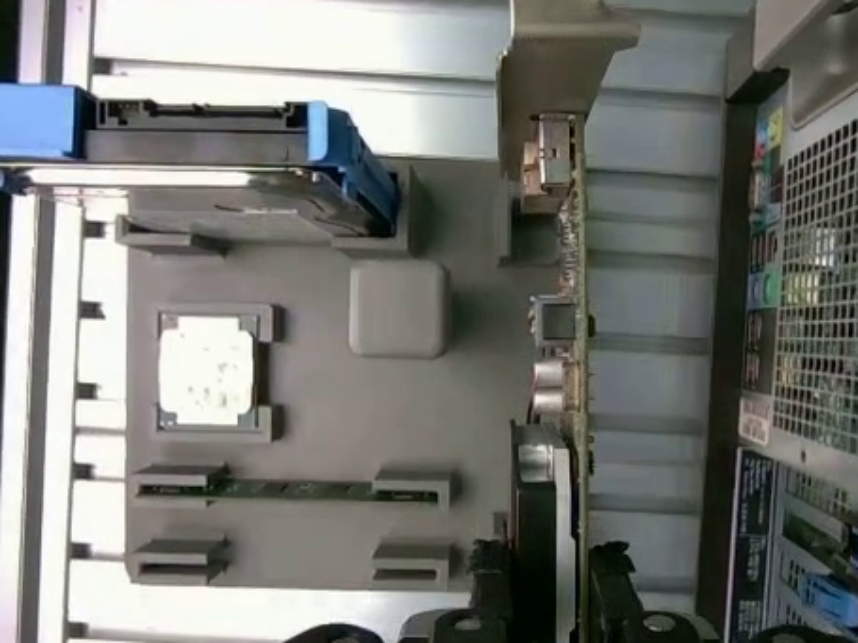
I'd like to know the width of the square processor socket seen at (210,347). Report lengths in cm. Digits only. 4.9
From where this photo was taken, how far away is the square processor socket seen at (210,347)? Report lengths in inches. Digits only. 13.5
